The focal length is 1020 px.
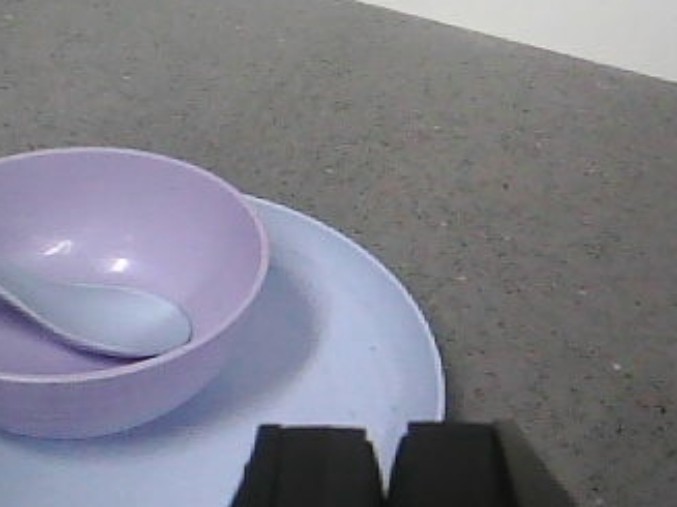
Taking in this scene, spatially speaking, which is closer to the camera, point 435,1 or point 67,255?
point 67,255

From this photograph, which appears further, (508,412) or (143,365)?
(508,412)

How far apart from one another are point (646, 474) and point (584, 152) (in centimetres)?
23.9

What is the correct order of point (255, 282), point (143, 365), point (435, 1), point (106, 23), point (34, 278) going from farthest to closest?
point (435, 1), point (106, 23), point (34, 278), point (255, 282), point (143, 365)

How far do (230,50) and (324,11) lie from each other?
93 mm

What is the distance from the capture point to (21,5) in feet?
2.14

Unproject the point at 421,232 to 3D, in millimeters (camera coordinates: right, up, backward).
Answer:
(41, 10, -501)

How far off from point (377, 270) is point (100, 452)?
132 mm

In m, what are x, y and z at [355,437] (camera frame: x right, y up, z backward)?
(0.002, -0.019, -0.108)

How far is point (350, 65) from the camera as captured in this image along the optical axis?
63.7 cm

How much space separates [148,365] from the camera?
0.32 m

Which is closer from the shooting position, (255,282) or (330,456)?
(330,456)

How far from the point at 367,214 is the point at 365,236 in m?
0.02

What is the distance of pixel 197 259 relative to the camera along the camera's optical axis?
41.7 cm

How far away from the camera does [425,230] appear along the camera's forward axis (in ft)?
1.65

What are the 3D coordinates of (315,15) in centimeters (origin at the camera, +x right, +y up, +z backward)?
(-1.5, 16.1, -69.0)

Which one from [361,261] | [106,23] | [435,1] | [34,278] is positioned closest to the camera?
[34,278]

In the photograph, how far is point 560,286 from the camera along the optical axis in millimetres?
477

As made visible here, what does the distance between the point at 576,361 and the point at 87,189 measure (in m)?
0.22

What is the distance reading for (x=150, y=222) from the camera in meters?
0.42

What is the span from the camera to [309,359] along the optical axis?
407 millimetres

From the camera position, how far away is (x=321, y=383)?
39.8 cm

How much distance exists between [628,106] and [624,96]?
0.60 inches
